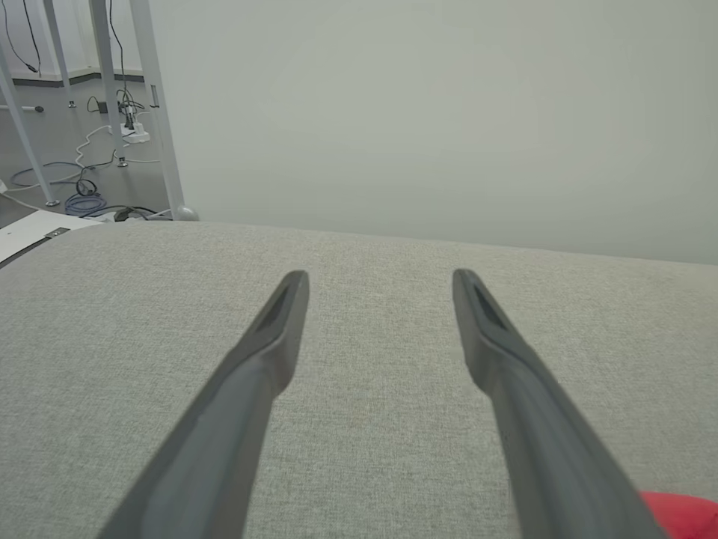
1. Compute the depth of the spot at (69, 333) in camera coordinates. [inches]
Somewhere near 10.8 in.
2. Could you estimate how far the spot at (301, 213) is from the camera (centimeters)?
I'd say 67.6 cm.
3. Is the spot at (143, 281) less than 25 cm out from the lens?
No.
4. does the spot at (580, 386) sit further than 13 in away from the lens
No.
